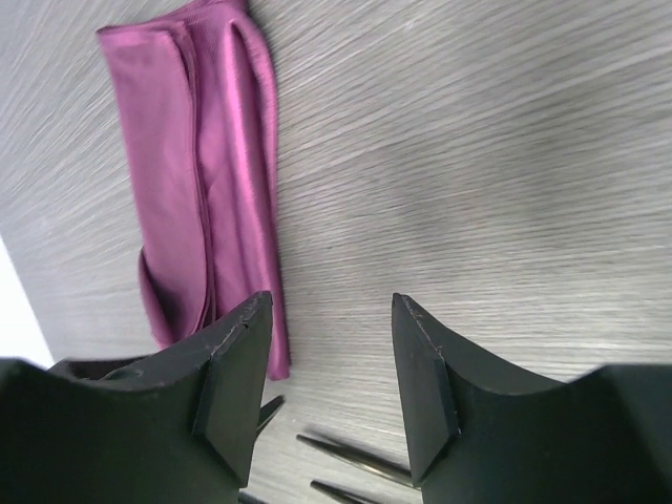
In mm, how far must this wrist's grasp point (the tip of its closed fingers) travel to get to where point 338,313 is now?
109

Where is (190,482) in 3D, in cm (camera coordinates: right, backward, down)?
(-2.7, -7.6, 4.3)

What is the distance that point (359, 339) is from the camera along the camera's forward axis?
9.92 inches

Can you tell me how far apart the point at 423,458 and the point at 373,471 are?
0.205 metres

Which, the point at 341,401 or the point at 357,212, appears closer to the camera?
the point at 357,212

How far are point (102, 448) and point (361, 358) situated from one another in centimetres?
21.5

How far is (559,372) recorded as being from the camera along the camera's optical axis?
0.183 metres

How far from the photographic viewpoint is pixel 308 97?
22.1cm

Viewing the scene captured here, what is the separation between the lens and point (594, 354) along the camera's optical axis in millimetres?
171

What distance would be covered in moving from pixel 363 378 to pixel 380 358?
0.92 inches

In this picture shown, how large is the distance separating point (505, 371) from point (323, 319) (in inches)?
7.66

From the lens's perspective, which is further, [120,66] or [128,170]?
[128,170]

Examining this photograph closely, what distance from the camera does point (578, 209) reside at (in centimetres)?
15.9

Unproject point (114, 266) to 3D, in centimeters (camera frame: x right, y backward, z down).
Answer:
(-24.0, -44.1, 1.6)

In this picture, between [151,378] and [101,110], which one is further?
[101,110]

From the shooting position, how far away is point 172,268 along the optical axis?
0.348 metres

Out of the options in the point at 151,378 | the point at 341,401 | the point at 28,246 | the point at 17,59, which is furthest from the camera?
the point at 28,246

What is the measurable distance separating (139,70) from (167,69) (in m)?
0.040

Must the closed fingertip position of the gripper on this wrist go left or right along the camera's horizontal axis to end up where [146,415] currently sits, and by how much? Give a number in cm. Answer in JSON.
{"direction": "left", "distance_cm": 2.2}

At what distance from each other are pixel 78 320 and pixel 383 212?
21.36 inches

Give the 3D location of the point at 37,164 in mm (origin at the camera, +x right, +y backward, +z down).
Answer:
(-361, -488, -105)

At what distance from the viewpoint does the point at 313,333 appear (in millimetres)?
276

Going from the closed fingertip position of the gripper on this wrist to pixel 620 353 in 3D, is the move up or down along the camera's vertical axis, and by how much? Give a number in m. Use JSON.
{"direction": "down", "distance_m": 0.023}

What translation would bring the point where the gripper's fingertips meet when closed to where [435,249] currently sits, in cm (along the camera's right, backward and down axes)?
(5.1, -5.3, -1.9)

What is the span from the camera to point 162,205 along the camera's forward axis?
338 mm

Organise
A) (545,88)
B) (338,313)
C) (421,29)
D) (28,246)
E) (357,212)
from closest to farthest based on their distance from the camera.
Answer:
(545,88), (421,29), (357,212), (338,313), (28,246)

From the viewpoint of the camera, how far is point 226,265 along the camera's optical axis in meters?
0.314
